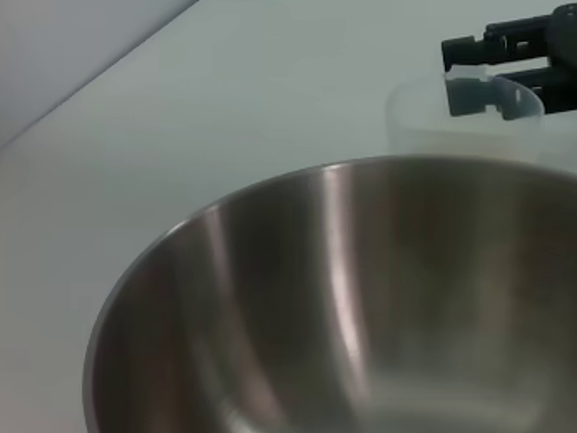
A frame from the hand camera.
**camera to the point at (360,82) distance pls
(A) 109.6 centimetres (B) 65.8 centimetres**
B

**How far away from the viewer does the point at (184,263) sit?
(A) 37.4 centimetres (B) 121.1 centimetres (C) 67.3 centimetres (D) 218.1 centimetres**
A

**what depth is the point at (86,0) at
(A) 137.8 centimetres (B) 200.2 centimetres (C) 65.3 centimetres (D) 94.8 centimetres**
C

**Estimate the depth separation of the point at (126,9) relative to the point at (342,134).
(A) 15.2 centimetres (B) 10.1 centimetres (C) 4.5 centimetres (D) 6.7 centimetres**
B

**Tell me by how much the point at (378,79) is farther from the camera than the point at (534,356).
(A) 53.6 centimetres (B) 25.3 centimetres**
B

**Compute the norm of the vector from the point at (86,0) to the point at (342,134).
(A) 39.2 centimetres (B) 19.4 centimetres**
B

**Can you estimate how far the point at (360,82) is from the point at (184,263)?
(A) 31.4 centimetres (B) 20.1 centimetres**
A

